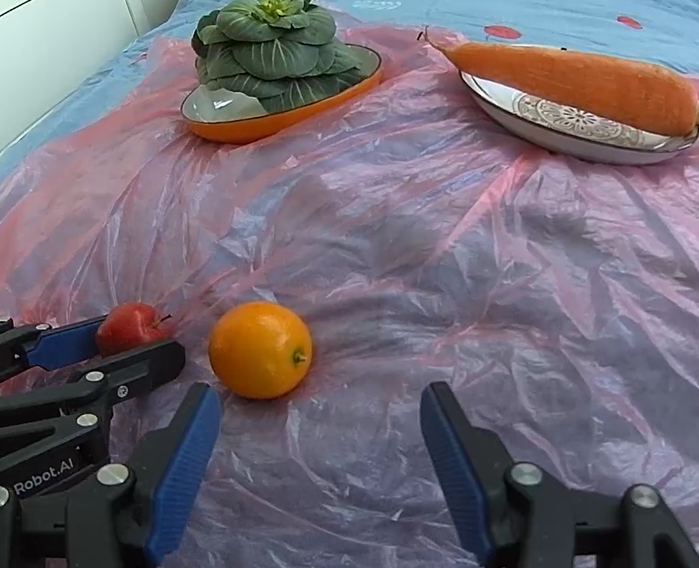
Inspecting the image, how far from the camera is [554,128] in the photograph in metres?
0.22

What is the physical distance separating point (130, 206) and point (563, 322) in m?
0.25

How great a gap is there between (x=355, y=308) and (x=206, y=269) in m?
0.08

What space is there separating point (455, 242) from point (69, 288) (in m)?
0.21

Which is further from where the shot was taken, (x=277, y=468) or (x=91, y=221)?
(x=91, y=221)

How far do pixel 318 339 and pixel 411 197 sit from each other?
0.09 metres

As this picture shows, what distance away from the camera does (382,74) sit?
298mm

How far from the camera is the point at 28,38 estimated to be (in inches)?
26.90

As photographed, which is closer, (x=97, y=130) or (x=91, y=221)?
(x=91, y=221)

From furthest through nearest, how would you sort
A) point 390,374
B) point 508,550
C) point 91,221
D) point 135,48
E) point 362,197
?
point 135,48 > point 91,221 > point 362,197 > point 390,374 > point 508,550

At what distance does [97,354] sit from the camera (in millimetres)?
178

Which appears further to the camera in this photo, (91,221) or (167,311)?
(91,221)

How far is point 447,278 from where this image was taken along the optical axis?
0.17 metres

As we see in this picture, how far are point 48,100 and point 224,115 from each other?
0.88 metres

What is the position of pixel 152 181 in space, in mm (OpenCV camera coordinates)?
(-133, -70, 263)

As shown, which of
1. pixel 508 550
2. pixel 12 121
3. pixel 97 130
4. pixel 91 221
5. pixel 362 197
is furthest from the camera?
pixel 12 121

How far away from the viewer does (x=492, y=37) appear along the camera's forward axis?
371mm

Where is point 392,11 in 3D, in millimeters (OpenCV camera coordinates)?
(61, -351, 472)

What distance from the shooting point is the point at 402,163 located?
0.23 meters

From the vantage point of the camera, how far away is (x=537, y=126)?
222 mm

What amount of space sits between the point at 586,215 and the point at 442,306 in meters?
0.09

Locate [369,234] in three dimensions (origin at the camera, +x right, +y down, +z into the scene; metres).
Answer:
(0.009, -0.023, 0.196)

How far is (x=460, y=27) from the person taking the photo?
0.40 metres
